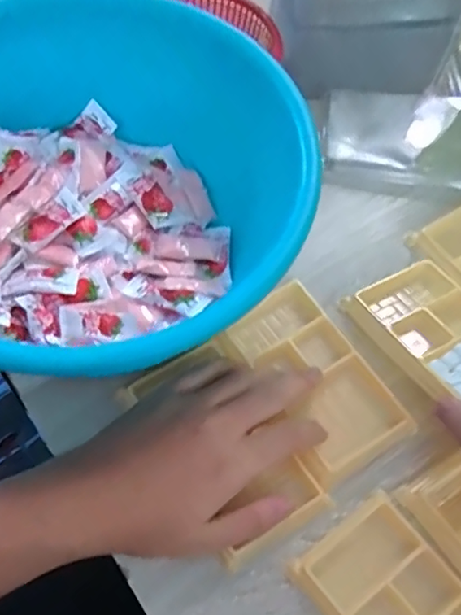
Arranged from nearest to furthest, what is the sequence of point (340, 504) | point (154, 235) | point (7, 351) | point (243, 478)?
point (7, 351)
point (243, 478)
point (340, 504)
point (154, 235)

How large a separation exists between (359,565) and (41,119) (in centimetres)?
39.4

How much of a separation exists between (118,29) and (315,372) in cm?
27.5

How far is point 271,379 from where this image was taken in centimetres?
34.4

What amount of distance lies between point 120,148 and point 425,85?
0.911 feet

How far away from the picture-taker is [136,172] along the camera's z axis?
442mm

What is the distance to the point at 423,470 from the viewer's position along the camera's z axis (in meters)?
0.356

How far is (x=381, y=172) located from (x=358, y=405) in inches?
8.32

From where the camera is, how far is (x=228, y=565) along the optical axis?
1.014ft

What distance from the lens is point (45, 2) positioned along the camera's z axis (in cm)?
39.5

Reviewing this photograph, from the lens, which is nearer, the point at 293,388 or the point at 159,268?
the point at 293,388

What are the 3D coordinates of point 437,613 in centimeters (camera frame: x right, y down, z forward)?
(11.9, 17.7, 30.4)

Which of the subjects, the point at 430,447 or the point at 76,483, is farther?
the point at 430,447

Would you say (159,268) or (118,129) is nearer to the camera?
(159,268)

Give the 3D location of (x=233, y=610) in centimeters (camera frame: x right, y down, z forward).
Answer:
(0.2, 17.8, 30.2)

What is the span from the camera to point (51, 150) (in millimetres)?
445

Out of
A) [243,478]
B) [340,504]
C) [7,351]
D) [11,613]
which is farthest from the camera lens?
[11,613]

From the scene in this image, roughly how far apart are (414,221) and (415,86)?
141mm

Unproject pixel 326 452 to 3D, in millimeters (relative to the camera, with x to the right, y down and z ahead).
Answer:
(63, 99, 363)

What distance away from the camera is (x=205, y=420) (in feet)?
1.022

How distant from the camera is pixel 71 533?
275 mm

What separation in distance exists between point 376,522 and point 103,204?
29.1 centimetres

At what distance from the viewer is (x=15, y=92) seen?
1.386 ft
